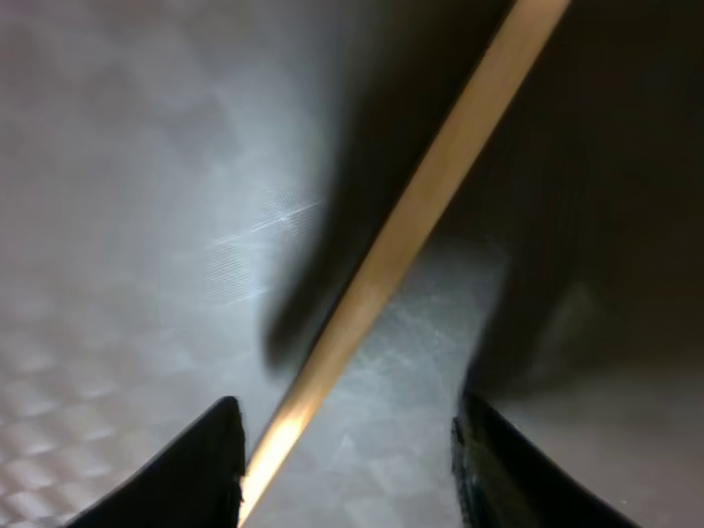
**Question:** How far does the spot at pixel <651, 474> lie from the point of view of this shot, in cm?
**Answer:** 10.1cm.

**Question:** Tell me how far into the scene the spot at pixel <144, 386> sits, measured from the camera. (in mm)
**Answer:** 116mm.

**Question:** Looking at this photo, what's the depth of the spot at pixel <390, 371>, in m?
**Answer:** 0.100m.

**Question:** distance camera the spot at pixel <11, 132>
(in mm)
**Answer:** 90mm.

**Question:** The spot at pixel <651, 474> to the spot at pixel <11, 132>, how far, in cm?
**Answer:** 14.7cm.

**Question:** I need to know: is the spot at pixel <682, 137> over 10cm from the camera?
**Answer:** No.

